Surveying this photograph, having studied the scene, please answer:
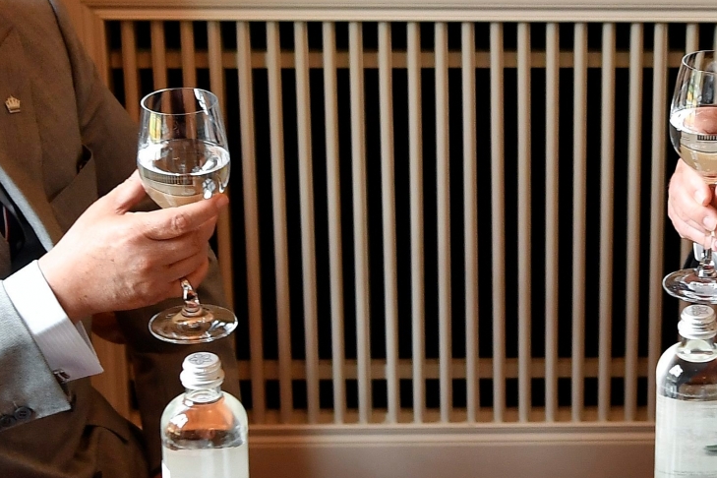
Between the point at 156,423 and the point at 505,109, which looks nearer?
the point at 156,423

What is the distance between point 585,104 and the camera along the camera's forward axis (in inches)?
114

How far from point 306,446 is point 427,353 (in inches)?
11.8

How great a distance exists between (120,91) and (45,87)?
823mm

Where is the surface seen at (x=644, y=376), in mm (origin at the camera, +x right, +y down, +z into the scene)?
(568, 272, 3135)

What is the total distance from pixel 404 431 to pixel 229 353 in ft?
2.83

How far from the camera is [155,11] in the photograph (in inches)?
113

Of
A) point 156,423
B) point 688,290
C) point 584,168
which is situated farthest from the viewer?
point 584,168

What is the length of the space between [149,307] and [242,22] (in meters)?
0.76

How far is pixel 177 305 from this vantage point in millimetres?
2240

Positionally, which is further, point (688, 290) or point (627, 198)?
point (627, 198)

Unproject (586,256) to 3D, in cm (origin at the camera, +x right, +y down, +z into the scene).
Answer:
(44, 3, 304)

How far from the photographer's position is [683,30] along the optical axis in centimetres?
286

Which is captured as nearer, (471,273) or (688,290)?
(688,290)

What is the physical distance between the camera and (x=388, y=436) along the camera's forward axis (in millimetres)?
3149

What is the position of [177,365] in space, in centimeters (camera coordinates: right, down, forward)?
(-24, 17, 218)

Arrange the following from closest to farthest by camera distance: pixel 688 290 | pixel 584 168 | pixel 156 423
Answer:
1. pixel 688 290
2. pixel 156 423
3. pixel 584 168

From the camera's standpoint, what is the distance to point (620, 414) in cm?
317

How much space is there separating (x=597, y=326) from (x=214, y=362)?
5.96ft

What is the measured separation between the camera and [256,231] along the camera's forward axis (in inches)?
117

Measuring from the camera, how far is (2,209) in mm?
1983

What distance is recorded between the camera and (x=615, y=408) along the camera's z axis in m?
3.18

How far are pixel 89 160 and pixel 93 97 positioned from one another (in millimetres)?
96
